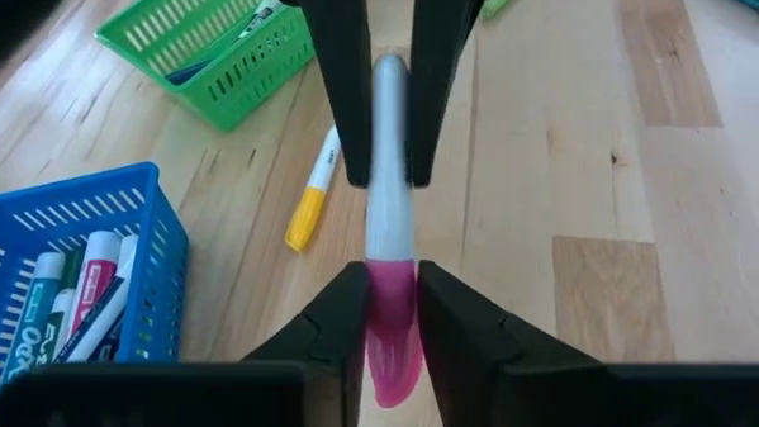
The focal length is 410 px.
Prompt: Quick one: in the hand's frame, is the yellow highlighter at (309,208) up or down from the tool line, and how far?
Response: down: 22 millimetres

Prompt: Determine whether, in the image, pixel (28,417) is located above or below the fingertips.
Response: below

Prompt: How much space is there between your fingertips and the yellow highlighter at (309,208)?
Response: 128 millimetres

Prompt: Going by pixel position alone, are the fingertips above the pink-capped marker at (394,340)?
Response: yes

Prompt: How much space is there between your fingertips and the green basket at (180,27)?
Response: 300 millimetres

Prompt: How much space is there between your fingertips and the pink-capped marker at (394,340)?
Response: 15 millimetres

